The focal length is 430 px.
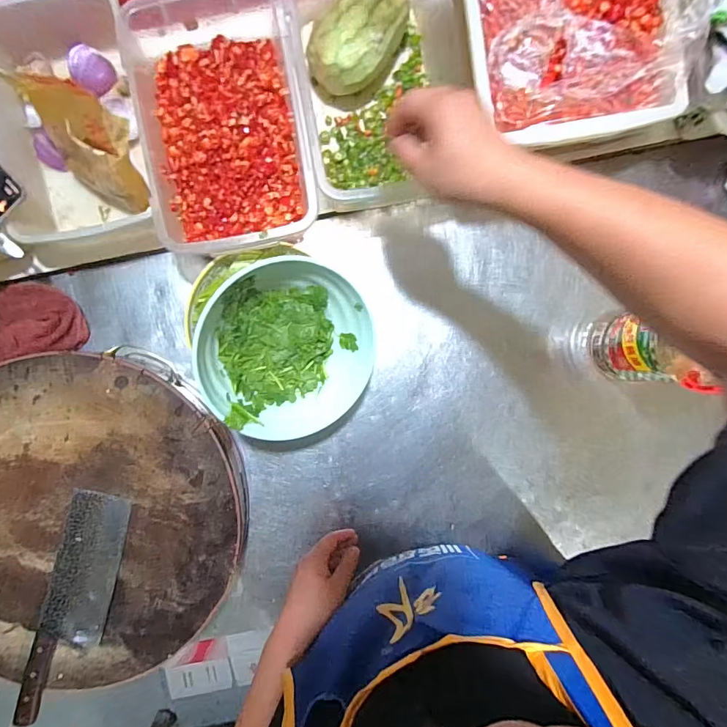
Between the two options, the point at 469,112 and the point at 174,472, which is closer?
the point at 469,112

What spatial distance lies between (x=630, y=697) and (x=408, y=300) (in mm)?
553

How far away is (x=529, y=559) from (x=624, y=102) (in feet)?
2.06

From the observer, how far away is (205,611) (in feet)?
1.82

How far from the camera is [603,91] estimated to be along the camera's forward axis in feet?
1.69

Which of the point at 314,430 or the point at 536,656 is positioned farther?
the point at 314,430

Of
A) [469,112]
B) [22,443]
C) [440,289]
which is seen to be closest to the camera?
[469,112]

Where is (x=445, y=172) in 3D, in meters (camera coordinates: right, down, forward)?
(0.067, -0.161, 0.384)

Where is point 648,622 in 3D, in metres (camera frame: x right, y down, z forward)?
(0.159, 0.148, 0.251)

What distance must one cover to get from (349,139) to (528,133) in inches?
9.67

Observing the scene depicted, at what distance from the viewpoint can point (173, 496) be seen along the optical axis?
1.825ft

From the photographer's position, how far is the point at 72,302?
1.977 feet

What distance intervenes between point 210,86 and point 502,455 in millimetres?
688

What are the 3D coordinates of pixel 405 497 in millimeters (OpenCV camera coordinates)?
(64, 219, 684)

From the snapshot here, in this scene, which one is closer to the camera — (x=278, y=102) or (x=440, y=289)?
(x=278, y=102)

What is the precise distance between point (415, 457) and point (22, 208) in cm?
66.3

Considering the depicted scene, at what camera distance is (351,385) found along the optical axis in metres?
0.57

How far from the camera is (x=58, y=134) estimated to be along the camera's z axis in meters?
0.53

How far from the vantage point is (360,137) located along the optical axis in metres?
0.64

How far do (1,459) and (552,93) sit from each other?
2.697 ft

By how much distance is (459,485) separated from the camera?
2.283ft

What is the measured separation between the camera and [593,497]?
0.72 meters

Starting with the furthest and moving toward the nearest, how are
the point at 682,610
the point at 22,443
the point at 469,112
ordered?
the point at 22,443 → the point at 469,112 → the point at 682,610
